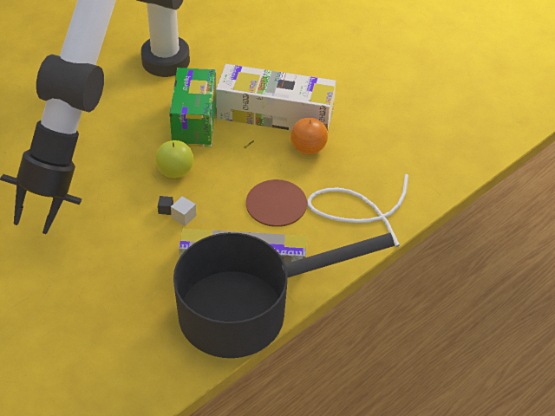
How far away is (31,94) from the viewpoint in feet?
6.365

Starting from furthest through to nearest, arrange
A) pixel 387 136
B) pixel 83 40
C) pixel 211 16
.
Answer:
1. pixel 211 16
2. pixel 387 136
3. pixel 83 40

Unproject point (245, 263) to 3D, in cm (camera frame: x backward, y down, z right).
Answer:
(-165.2, 8.9, -5.0)

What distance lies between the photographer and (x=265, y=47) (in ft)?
6.702

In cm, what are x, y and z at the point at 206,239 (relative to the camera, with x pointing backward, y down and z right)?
(-159.8, 4.9, -10.8)

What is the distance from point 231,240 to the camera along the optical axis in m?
1.614

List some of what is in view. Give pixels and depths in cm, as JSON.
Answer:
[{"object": "coaster", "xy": [276, 203], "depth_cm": 176.8}]

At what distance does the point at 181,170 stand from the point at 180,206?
7.9 cm

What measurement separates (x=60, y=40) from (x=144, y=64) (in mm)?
194

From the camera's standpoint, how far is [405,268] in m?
2.810

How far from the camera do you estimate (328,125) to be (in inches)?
73.50

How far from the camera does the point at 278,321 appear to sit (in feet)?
5.145

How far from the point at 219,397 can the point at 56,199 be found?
3.510ft

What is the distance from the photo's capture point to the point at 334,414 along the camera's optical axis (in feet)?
8.233

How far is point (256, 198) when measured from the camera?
5.824 ft

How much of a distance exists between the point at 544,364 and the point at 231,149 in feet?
3.870

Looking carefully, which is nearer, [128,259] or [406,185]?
[128,259]

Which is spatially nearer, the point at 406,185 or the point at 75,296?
the point at 75,296
